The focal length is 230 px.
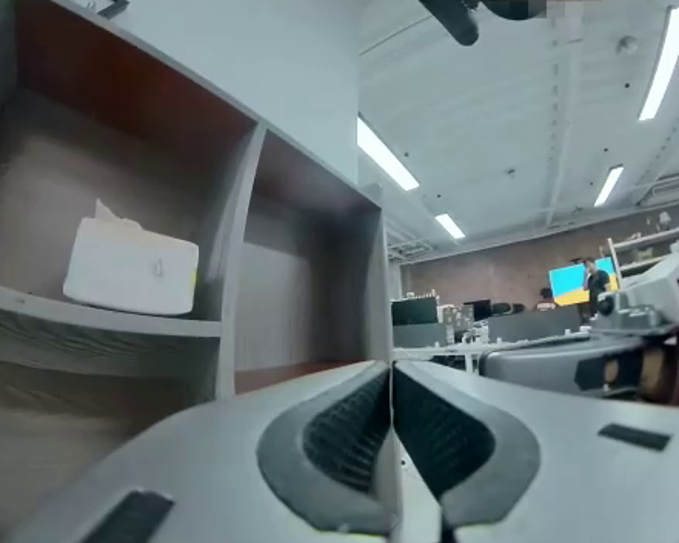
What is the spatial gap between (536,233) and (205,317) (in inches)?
214.62

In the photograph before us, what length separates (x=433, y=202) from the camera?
133.41 inches

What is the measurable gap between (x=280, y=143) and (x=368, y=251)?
0.233m

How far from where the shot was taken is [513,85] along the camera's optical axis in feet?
4.227

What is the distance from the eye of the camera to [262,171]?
30.9 centimetres

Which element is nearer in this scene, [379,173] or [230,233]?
[230,233]

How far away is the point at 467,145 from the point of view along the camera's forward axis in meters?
2.128

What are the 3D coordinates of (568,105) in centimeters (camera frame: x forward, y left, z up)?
(111.7, -199.2, 146.3)

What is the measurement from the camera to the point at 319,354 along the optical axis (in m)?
0.422

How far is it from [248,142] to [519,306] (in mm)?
4047

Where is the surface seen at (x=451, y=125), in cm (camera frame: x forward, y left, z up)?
(189.7, -110.9, 149.6)

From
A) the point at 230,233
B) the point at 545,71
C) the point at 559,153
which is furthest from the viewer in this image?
the point at 559,153

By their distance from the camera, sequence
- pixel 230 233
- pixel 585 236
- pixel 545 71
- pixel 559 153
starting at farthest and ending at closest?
1. pixel 585 236
2. pixel 559 153
3. pixel 545 71
4. pixel 230 233

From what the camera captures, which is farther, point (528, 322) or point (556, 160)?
point (556, 160)

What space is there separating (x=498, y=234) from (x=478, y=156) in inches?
102.08

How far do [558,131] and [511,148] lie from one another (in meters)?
0.583

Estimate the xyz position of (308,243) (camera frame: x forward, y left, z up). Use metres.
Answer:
(0.445, 0.059, 0.052)

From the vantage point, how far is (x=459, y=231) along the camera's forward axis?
3.798 metres

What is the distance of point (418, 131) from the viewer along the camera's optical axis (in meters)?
2.043

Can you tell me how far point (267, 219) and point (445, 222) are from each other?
12.167ft

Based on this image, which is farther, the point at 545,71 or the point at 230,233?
the point at 545,71

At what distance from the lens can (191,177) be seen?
280 mm

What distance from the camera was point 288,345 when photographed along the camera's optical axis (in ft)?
1.248
